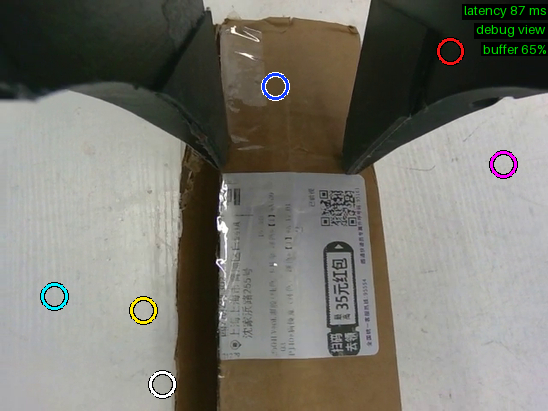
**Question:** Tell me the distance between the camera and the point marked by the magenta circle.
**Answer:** Looks like 0.228 m.

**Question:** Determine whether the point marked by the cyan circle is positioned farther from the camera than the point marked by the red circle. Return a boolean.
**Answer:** True

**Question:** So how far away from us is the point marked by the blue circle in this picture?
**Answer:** Around 0.148 m.

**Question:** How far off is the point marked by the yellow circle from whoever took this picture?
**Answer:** Approximately 0.203 m.

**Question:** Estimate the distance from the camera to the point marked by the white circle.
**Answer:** Close to 0.194 m.

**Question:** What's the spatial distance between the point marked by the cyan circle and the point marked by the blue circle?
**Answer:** I get 0.183 m.

